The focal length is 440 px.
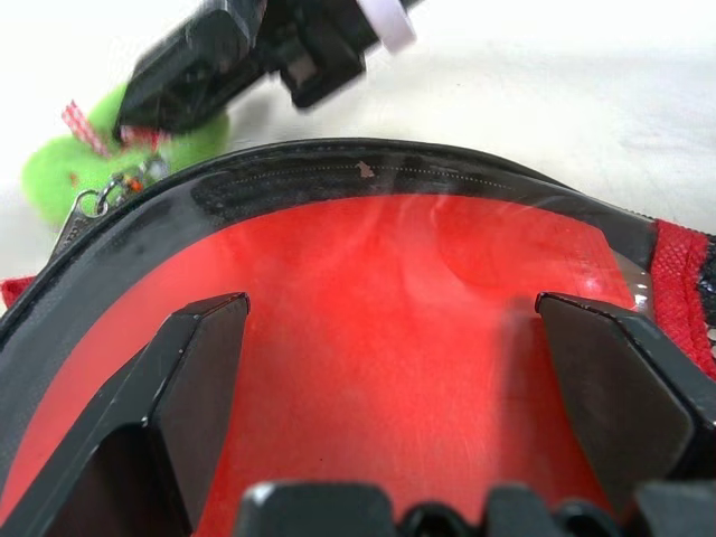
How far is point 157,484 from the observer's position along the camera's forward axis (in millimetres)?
63

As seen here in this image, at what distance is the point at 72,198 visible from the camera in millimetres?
151

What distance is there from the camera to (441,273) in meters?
0.115

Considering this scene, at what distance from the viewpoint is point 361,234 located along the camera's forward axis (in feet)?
0.401

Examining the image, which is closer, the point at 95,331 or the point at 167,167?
the point at 95,331

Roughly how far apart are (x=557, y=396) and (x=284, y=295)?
0.068m

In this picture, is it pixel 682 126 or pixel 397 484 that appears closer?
pixel 397 484

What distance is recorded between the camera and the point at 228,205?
4.99 inches

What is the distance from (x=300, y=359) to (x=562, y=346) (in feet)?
0.190

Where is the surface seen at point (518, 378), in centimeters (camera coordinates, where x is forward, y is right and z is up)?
(9.8, 3.6, -2.4)

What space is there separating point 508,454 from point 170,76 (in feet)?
0.490

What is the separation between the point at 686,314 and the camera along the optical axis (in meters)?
0.111

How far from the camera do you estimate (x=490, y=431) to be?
93mm

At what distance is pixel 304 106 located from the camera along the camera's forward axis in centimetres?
17.2

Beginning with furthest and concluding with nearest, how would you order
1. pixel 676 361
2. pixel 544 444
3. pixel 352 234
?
pixel 352 234, pixel 544 444, pixel 676 361

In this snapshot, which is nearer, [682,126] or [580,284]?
[580,284]

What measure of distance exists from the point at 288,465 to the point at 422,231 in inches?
2.71

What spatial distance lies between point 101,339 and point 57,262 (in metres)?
0.024

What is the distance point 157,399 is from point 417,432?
0.055m

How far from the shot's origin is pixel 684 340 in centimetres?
10.8

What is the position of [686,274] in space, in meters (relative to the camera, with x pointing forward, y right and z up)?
(0.115, 0.087, -0.001)

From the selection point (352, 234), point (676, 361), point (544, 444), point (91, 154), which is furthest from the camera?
point (91, 154)

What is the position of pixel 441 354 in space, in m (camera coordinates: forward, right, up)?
(0.102, 0.019, -0.019)
